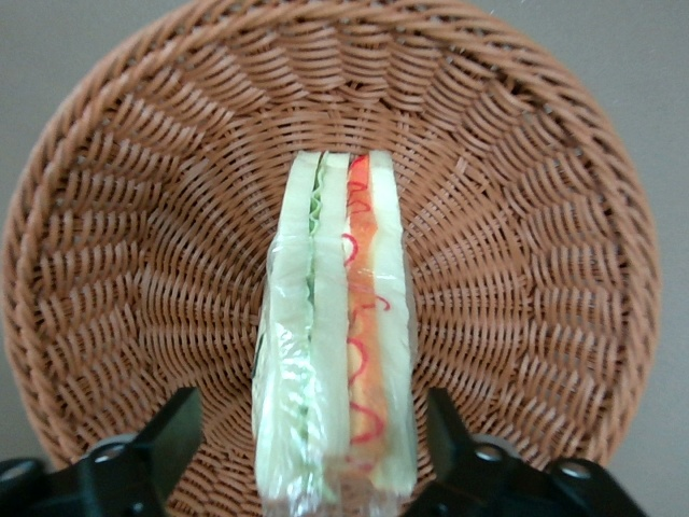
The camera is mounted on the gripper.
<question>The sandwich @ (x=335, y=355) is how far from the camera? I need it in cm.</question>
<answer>Its depth is about 14 cm.</answer>
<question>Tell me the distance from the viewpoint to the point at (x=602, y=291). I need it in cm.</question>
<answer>I'd say 20 cm.</answer>
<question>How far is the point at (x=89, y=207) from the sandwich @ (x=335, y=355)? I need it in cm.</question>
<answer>roughly 14 cm</answer>
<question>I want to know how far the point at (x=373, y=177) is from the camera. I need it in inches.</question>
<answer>About 7 in from the camera.</answer>
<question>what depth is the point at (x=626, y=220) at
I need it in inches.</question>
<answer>Close to 7 in.</answer>
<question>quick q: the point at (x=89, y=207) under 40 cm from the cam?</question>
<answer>yes</answer>
